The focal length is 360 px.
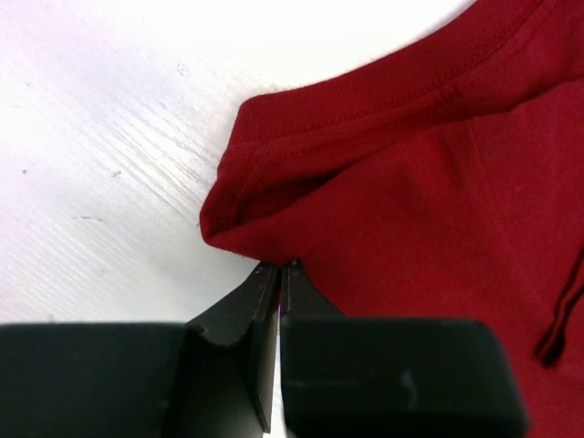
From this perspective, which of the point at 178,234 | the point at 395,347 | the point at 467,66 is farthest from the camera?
the point at 178,234

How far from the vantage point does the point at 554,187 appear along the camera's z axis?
15.1 cm

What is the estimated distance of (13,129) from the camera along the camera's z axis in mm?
141

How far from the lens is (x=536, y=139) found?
14.4cm

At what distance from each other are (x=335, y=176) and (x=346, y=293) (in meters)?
0.053

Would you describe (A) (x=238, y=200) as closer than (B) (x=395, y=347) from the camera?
No

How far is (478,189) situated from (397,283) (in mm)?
52

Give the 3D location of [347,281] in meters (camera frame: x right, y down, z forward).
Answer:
(0.023, 0.025, 0.158)

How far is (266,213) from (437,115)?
0.259 feet

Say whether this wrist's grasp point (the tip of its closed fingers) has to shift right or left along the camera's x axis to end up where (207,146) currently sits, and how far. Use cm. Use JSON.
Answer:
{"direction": "left", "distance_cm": 3.0}

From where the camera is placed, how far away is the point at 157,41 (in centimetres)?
13.6

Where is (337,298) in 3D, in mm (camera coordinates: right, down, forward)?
(19, 34, 161)

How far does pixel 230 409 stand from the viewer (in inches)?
2.56

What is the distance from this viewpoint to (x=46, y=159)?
145mm

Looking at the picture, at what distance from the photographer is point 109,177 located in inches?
5.80

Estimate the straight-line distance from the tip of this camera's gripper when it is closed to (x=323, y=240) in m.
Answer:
0.020

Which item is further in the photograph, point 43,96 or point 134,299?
point 134,299

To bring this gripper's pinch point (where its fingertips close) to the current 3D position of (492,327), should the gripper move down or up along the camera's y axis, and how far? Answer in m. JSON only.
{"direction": "down", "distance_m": 0.032}

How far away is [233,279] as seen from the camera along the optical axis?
160 millimetres

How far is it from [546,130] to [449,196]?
1.83 inches

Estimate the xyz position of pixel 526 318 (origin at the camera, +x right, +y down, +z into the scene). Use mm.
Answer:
(110, 45, 166)

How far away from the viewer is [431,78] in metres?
0.137

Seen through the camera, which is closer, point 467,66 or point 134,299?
point 467,66

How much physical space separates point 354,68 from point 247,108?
4.6 centimetres

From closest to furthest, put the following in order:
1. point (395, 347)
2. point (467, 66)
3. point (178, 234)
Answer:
1. point (395, 347)
2. point (467, 66)
3. point (178, 234)

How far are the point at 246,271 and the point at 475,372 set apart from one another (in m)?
0.135

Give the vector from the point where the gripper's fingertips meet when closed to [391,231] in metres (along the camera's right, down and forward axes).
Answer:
(0.048, -0.013, 0.003)
